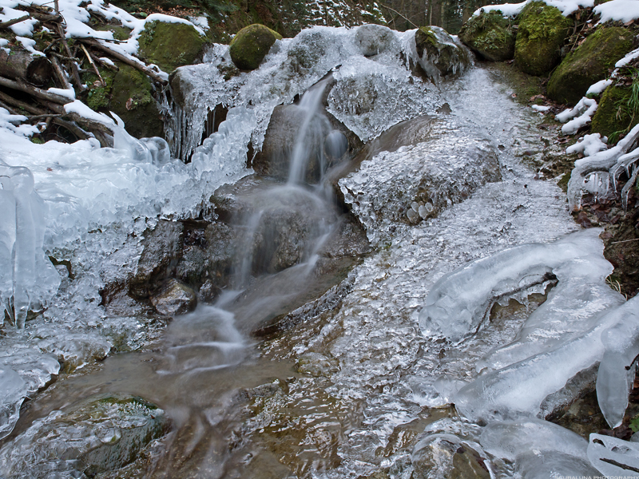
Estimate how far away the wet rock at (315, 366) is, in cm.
250.8
